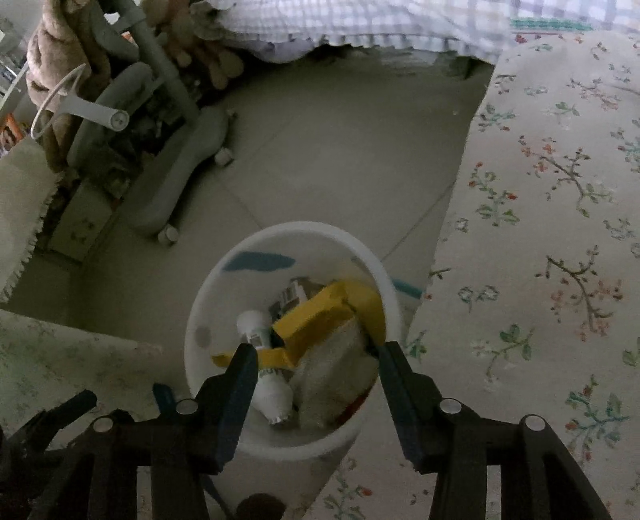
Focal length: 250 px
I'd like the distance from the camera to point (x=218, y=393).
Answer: 78mm.
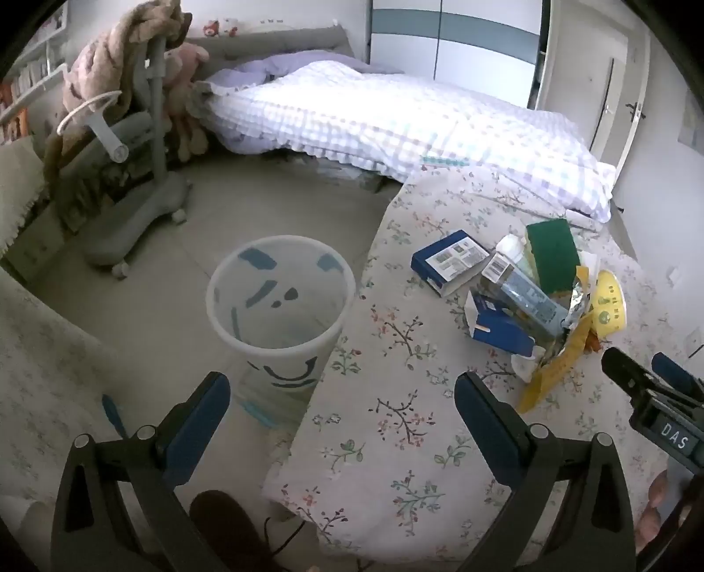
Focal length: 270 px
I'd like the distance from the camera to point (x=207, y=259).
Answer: 691mm.
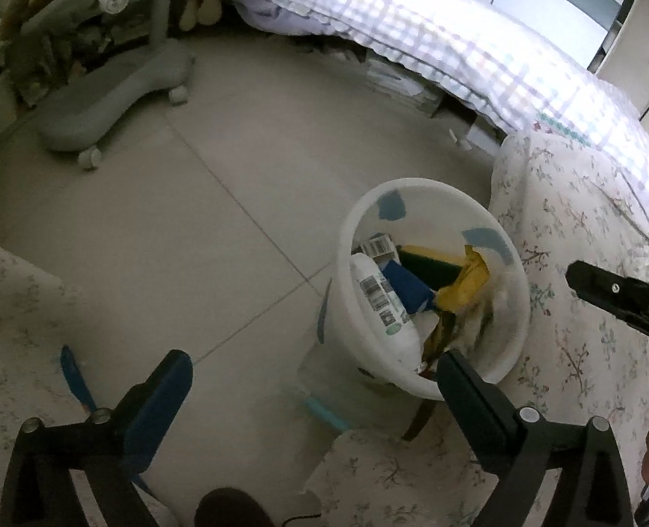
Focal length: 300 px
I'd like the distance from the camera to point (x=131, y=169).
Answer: 510mm.
